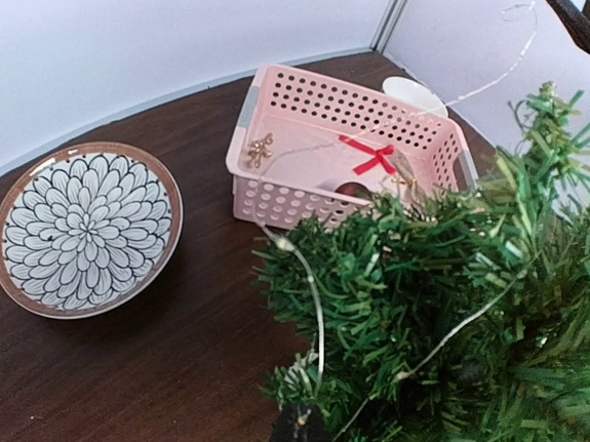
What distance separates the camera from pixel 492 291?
8.8cm

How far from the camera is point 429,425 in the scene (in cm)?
11.6

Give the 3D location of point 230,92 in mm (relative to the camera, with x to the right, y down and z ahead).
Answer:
(-100, -199, 505)

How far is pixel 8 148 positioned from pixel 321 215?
42.0 centimetres

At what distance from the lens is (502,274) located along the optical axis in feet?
0.283

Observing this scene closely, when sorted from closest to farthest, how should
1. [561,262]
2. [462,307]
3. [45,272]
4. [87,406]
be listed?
[561,262], [462,307], [87,406], [45,272]

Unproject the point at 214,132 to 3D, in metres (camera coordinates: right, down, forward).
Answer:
(-0.107, -0.119, 0.447)

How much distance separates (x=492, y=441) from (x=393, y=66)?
0.772 m

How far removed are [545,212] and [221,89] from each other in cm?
50.6

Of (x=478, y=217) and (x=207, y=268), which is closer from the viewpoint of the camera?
(x=478, y=217)

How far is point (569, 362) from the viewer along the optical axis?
7.1 centimetres

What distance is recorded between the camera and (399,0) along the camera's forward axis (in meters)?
0.652

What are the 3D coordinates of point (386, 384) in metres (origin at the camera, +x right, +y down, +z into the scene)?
(0.035, 0.062, 0.119)

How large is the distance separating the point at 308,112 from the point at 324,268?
393 mm

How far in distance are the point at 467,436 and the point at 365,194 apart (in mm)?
305

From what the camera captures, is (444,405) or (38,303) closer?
(444,405)

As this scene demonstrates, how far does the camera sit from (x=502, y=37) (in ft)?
1.783

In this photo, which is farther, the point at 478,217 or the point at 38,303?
the point at 38,303

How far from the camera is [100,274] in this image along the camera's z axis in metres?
0.293

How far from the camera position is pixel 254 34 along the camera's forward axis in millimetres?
519

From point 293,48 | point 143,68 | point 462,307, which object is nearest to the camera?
point 462,307

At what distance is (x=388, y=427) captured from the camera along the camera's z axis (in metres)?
0.113

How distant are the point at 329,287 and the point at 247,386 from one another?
0.209 metres
